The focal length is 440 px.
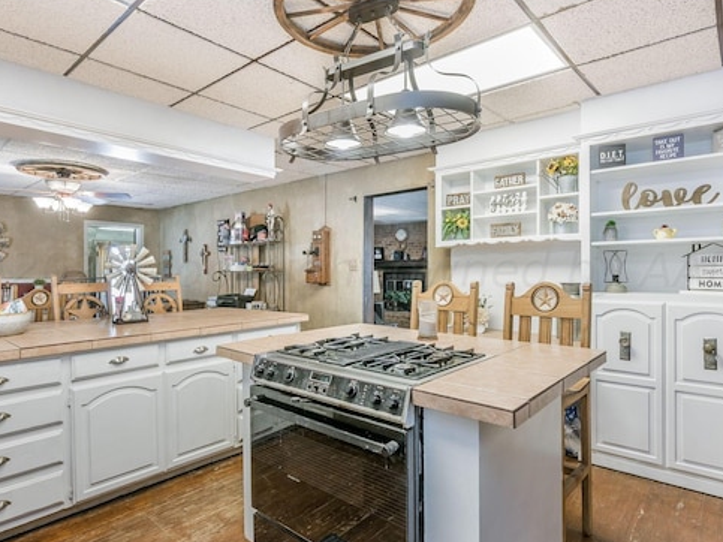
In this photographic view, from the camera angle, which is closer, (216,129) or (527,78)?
(527,78)

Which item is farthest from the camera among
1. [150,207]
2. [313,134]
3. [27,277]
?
[150,207]

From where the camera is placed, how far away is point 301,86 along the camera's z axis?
2737 millimetres

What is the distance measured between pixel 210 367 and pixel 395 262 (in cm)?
508

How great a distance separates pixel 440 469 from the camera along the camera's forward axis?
1.38 meters

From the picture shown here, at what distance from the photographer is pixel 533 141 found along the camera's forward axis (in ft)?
11.3

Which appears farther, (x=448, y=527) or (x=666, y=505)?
(x=666, y=505)

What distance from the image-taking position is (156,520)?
2.26 m

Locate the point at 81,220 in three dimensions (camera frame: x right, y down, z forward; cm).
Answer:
(-445, -80, 686)

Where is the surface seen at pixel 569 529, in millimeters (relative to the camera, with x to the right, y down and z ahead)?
(1044, 1299, 2233)

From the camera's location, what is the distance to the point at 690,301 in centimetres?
268

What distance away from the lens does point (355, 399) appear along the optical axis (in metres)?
1.46

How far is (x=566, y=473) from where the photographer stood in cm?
210

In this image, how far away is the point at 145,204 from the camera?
23.3 feet

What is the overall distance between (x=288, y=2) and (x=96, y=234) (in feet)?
22.1

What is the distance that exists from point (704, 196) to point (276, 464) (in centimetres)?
308

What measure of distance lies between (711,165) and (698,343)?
116 cm

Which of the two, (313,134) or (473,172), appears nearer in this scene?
(313,134)

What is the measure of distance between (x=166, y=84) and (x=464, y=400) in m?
2.60

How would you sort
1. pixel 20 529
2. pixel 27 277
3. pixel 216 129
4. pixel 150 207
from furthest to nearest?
pixel 150 207 → pixel 27 277 → pixel 216 129 → pixel 20 529

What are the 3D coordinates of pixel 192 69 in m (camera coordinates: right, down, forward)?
(-0.97, -1.15, 2.50)

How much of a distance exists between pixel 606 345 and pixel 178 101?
3335 mm

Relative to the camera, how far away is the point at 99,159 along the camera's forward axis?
4.23 meters
